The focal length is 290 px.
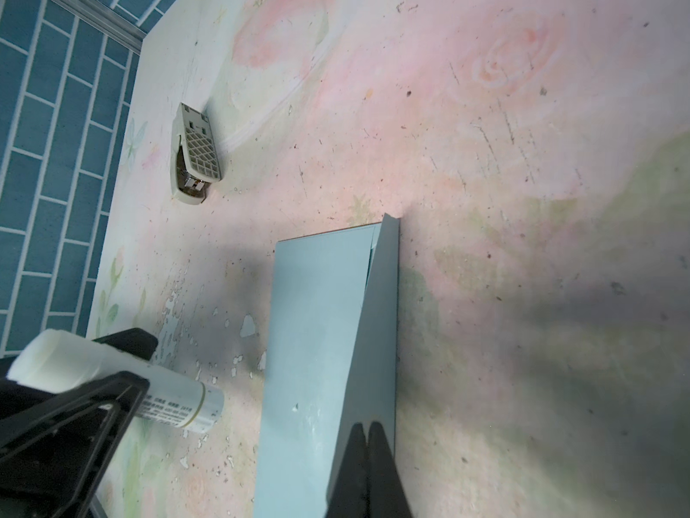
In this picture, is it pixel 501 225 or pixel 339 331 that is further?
pixel 339 331

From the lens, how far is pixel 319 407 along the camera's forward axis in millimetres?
182

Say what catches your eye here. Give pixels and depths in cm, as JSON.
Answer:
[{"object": "beige stapler", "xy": [196, 157], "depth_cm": 30.7}, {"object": "white glue stick", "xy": [169, 394], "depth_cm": 16.2}]

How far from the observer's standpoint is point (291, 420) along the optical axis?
0.194 metres

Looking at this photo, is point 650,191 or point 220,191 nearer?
point 650,191

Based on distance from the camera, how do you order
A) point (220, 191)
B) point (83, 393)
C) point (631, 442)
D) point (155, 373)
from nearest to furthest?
point (631, 442) < point (83, 393) < point (155, 373) < point (220, 191)

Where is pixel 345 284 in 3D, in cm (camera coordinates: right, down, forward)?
(0.1, 1.6, 18.6)

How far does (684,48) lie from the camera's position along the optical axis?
104 mm

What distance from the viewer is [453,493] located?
12.5 centimetres

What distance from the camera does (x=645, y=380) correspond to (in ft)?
0.307

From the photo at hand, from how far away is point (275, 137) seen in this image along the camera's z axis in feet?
0.874

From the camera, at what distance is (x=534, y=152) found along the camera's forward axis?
0.130 meters

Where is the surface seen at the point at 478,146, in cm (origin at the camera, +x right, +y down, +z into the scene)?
(6.9, -5.3, 14.7)

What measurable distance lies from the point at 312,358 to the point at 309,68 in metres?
0.217

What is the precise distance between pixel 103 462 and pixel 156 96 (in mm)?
527

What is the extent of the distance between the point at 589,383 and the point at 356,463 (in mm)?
95

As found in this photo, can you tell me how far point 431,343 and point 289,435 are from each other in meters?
0.118

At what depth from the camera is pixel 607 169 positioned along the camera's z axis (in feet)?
0.367
